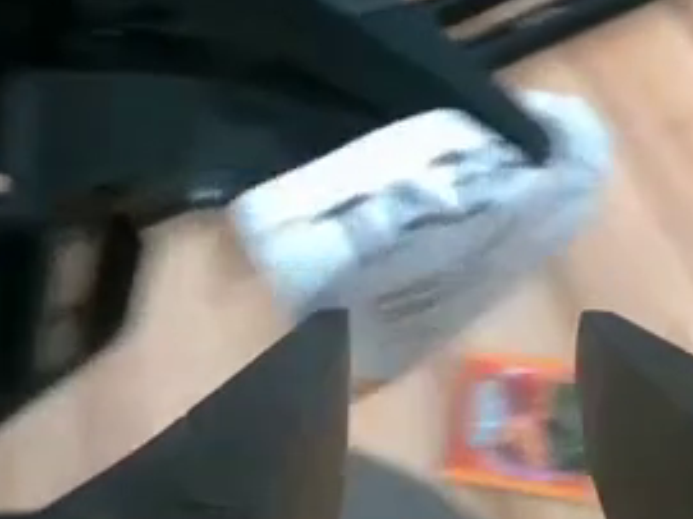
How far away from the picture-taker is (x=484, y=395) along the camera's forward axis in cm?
41.0

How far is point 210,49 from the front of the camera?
0.132m

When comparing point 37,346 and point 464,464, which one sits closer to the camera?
point 37,346

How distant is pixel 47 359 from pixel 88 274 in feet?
0.062

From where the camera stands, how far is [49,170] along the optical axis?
0.436ft

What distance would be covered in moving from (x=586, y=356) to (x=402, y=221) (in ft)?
0.110

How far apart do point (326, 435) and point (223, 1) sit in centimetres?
7.0

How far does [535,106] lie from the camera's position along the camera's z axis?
5.19 inches

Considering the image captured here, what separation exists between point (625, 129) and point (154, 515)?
44.5 cm

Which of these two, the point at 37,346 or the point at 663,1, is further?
the point at 663,1

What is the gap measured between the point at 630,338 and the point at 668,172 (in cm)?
37.5

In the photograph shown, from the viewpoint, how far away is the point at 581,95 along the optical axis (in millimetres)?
481

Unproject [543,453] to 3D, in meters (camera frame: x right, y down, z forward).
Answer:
(0.092, 0.089, 0.384)

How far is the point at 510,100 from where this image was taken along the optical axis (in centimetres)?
12.5

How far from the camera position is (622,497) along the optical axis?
0.299ft

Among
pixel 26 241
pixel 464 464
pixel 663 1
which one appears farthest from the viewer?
pixel 663 1

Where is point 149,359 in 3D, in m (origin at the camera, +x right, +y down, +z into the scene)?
(-0.115, 0.058, 0.498)

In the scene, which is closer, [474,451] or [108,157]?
[108,157]

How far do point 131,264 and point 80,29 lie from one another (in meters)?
0.074

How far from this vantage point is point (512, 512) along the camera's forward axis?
379 mm

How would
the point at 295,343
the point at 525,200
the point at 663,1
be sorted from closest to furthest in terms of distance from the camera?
the point at 295,343 < the point at 525,200 < the point at 663,1

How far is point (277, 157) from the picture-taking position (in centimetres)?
13.6

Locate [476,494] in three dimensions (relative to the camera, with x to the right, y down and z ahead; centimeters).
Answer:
(6.1, 10.9, 38.9)
